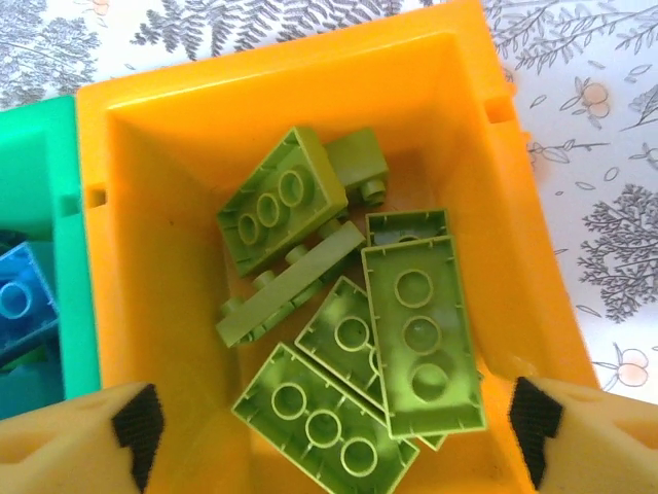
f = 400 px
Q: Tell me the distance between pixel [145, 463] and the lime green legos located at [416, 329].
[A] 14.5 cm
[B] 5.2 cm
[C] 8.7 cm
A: C
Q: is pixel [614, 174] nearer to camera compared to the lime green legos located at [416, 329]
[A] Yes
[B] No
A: B
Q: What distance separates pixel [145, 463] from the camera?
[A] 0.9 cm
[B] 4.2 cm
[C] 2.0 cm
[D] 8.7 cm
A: D
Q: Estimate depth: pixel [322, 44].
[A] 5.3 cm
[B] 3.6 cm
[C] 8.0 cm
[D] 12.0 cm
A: D
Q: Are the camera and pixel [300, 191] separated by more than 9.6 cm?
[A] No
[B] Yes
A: B
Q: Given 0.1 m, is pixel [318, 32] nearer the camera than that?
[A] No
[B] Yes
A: A
